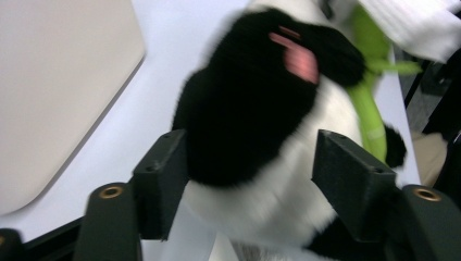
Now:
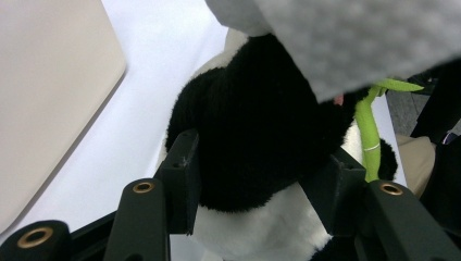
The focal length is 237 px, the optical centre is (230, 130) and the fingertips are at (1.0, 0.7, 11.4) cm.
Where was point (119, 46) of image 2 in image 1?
[139, 31]
